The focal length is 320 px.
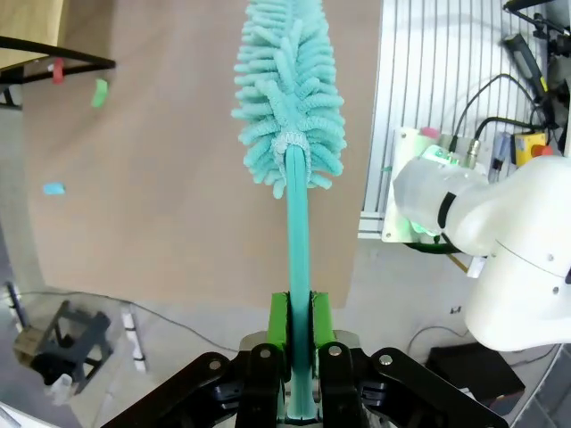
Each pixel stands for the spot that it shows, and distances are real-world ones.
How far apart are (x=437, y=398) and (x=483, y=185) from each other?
435 millimetres

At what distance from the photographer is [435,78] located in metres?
0.57

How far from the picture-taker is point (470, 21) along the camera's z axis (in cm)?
52.9

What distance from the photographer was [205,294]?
1.760 feet

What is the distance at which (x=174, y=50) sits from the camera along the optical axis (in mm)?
406

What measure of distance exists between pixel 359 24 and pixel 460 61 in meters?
0.30

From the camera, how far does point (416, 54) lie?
553 millimetres

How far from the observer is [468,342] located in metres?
1.76

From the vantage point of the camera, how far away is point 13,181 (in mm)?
1295

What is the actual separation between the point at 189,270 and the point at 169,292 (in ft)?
0.20

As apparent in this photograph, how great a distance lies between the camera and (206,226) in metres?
0.50

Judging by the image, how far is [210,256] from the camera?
0.51 m

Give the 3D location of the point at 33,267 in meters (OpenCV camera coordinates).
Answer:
(-1.516, 0.275, 1.465)

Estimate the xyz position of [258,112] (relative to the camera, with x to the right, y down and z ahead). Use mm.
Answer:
(-17, -55, 160)

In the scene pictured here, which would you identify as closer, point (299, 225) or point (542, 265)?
point (299, 225)

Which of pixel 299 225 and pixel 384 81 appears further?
pixel 384 81

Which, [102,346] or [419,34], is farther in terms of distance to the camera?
[102,346]

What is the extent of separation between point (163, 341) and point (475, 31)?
1.90 m

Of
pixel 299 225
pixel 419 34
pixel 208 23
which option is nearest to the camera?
pixel 299 225

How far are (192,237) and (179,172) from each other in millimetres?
106

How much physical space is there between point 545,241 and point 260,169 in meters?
0.31

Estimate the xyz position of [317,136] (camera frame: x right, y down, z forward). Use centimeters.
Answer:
(1.3, -4.3, 16.3)

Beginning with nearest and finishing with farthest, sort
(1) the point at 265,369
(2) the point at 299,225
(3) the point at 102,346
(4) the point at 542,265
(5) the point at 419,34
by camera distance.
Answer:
(1) the point at 265,369 → (2) the point at 299,225 → (4) the point at 542,265 → (5) the point at 419,34 → (3) the point at 102,346
